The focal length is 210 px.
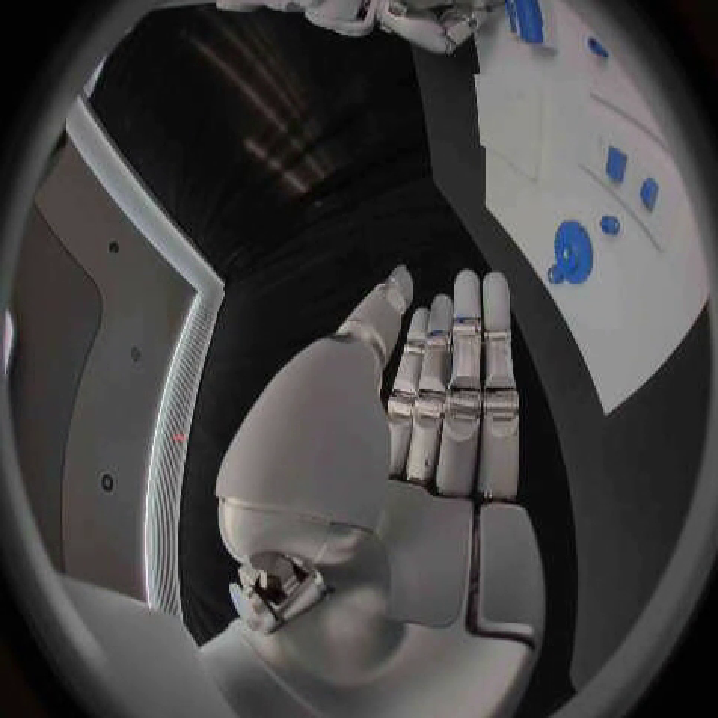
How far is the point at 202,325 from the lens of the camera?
1217 millimetres

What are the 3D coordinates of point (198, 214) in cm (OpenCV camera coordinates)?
(-118.2, -84.5, 108.4)

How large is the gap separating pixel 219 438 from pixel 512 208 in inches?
50.91

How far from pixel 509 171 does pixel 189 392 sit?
1635 mm

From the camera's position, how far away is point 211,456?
87.5cm

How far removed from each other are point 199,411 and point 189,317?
530 millimetres

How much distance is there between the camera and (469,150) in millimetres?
317

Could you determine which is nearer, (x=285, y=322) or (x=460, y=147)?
(x=460, y=147)

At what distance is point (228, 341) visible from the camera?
1133 mm

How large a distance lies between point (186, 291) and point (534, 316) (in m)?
1.78

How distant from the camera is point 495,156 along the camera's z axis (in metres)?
0.24

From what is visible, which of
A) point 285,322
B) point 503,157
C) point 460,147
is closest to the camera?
point 503,157

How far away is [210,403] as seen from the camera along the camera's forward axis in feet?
3.35

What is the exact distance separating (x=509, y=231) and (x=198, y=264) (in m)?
1.81

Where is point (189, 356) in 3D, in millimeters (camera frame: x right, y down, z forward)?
(-1138, -12, 1094)

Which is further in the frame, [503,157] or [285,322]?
[285,322]

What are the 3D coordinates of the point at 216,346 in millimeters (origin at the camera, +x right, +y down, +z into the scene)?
(-974, -70, 1198)

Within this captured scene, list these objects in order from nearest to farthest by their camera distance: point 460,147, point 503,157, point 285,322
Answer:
point 503,157 → point 460,147 → point 285,322

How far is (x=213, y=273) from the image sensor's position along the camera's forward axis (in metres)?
1.34

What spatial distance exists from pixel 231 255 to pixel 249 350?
0.89m

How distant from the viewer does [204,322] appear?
1.23 meters

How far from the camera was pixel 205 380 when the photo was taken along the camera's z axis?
1.12 meters
